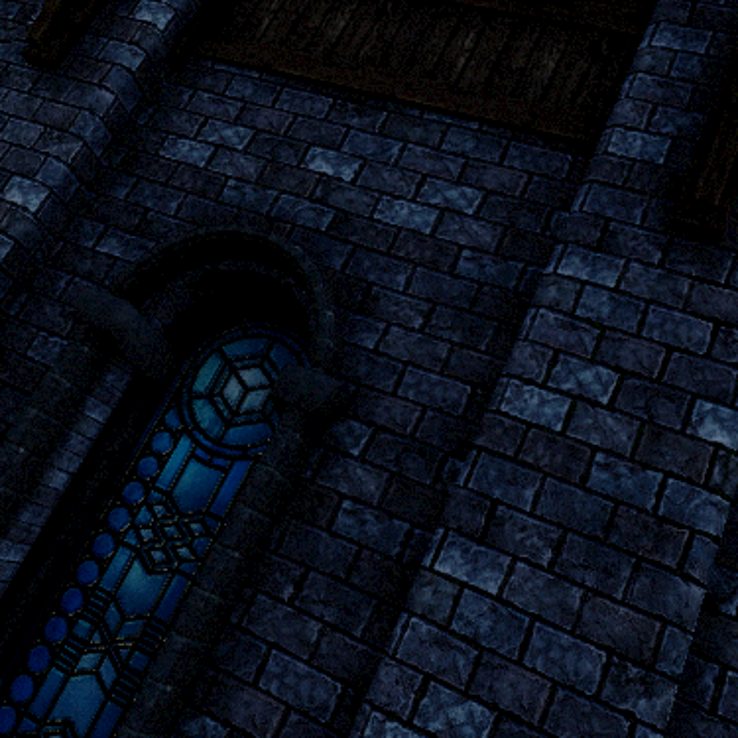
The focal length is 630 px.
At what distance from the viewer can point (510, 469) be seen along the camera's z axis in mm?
2657

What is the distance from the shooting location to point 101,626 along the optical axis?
10.9ft

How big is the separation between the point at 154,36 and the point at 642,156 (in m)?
3.07

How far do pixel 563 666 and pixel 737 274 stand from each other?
6.16 feet

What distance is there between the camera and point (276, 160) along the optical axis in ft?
12.9

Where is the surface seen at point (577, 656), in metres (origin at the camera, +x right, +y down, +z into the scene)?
(0.79, 1.09, 2.32)

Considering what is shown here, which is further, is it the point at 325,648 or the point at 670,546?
the point at 325,648

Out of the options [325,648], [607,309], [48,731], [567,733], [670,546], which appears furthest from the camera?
[48,731]

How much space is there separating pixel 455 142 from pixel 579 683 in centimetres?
292

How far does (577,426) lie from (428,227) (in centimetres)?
146

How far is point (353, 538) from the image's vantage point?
290 centimetres

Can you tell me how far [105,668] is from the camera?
322 cm

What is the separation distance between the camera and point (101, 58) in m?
4.10

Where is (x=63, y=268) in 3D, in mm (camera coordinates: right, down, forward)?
(-1838, -594, 3807)

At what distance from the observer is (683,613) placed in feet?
7.68

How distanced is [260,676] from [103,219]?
283cm

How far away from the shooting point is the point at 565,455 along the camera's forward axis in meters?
2.65

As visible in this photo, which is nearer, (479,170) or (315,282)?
(315,282)

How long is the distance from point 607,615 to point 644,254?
5.37 ft

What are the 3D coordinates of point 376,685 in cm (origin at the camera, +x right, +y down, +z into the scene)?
(3, 124, 238)

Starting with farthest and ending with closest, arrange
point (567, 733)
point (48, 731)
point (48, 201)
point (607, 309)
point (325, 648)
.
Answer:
point (48, 201) → point (48, 731) → point (607, 309) → point (325, 648) → point (567, 733)

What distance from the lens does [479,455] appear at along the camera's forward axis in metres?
2.70
